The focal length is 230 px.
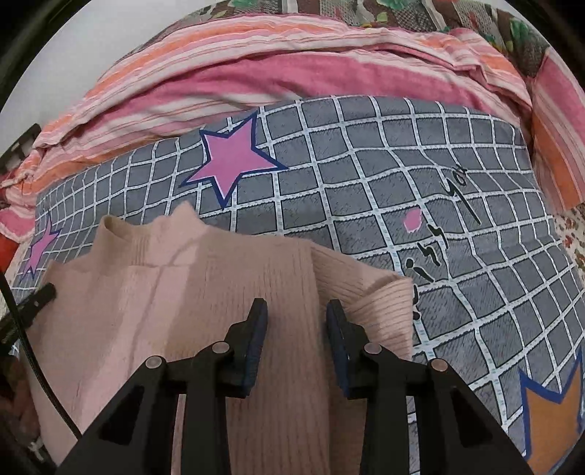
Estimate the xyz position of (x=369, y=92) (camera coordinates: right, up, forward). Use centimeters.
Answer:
(8.7, 18.8, 21.2)

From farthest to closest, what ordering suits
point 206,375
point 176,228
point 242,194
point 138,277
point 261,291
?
point 242,194 → point 176,228 → point 138,277 → point 261,291 → point 206,375

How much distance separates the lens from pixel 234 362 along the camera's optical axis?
2.87 inches

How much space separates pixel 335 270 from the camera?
0.139 metres

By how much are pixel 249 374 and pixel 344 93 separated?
0.282 m

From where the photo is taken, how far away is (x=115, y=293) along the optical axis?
0.480 ft

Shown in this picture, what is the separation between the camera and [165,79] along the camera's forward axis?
0.658 feet

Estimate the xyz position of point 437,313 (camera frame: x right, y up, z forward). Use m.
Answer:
(0.090, -0.041, 0.121)

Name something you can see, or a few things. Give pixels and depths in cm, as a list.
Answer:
- pink ribbed sweater (190, 292): 14.1 cm

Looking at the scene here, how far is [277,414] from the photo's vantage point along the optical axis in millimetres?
81

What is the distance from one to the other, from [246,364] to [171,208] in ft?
0.701

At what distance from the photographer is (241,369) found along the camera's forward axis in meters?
0.070

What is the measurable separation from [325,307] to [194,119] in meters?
0.290

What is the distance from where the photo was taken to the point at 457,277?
5.37 inches

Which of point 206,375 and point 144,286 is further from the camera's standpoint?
point 144,286

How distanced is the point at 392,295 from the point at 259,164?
190mm

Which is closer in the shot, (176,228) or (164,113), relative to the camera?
(176,228)

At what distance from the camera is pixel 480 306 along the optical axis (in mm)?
117
